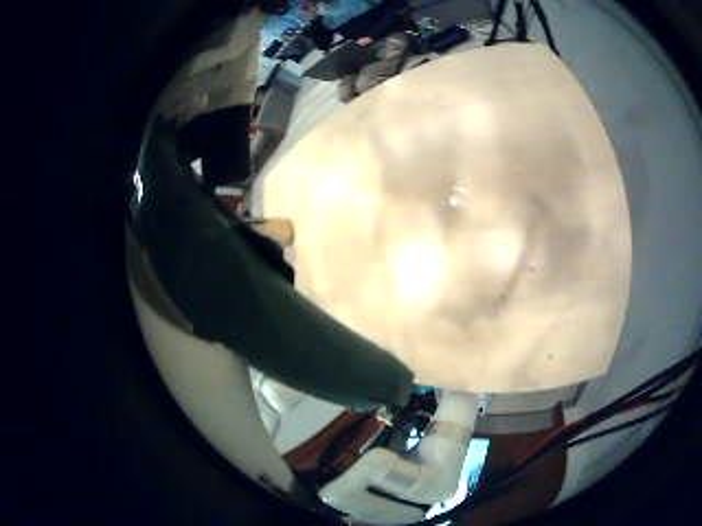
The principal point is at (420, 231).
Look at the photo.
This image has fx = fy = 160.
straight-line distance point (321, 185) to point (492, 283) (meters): 0.505
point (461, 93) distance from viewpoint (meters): 0.275
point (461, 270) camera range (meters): 0.279
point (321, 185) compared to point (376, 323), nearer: point (376, 323)
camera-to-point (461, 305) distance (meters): 0.278
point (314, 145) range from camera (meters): 0.459
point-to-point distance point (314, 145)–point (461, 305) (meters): 0.638
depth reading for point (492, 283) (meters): 0.258
